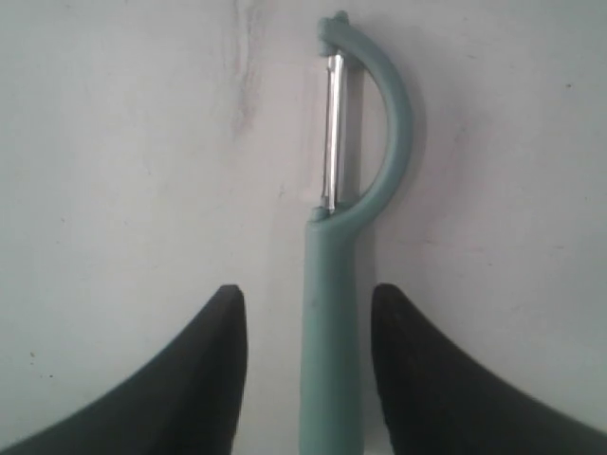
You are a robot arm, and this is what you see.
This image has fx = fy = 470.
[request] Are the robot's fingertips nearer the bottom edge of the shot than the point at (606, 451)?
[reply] No.
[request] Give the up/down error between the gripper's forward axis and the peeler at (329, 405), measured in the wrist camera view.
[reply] Down: 1.9 in.
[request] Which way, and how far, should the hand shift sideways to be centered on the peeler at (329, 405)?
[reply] Right: 0.3 in.
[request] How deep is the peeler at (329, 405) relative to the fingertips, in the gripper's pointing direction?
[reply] Around 1.1 in.
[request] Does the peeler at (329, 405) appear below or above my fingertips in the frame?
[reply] Below.
